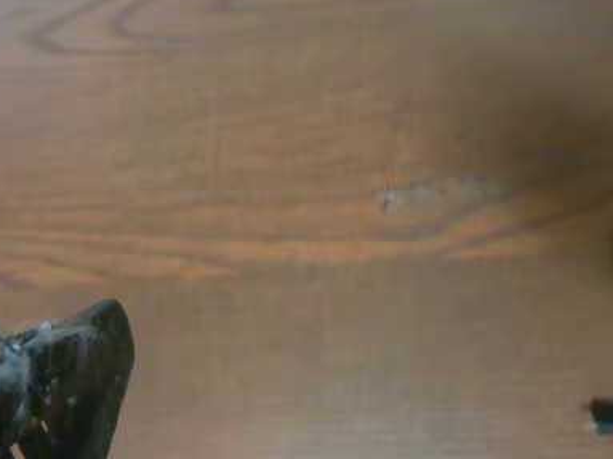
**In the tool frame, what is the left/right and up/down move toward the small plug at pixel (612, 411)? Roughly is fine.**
5 inches to the right / 6 inches down.

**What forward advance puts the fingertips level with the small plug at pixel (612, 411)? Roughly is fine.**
Roughly 5 inches.

